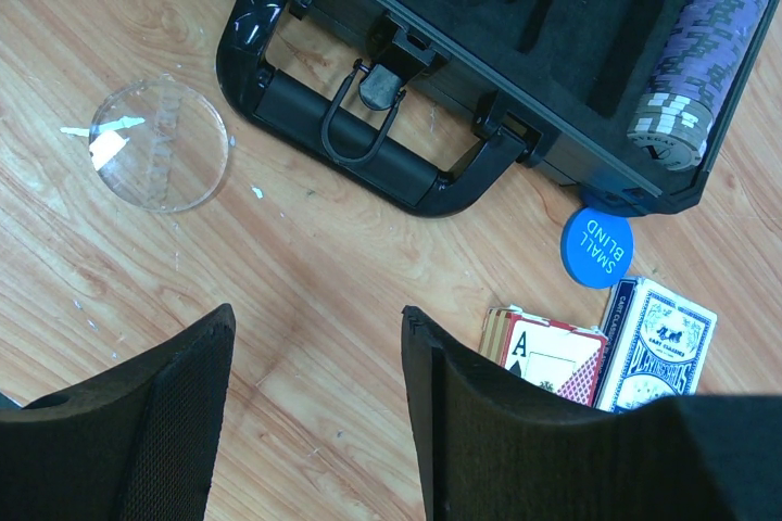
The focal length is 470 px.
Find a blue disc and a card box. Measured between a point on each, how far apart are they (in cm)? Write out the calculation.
Blue disc: at (597, 248), depth ≈ 27.4 cm
Card box: at (544, 353), depth ≈ 24.7 cm
Gap in the image plane ≈ 7.1 cm
Depth gap = 27.4 − 24.7 = 2.7 cm
Distance = √(gap in the image plane² + depth gap²) = √(7.1² + 2.7²) = 7.6 cm
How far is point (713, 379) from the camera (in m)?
0.311
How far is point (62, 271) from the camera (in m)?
0.199
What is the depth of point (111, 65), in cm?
20.3
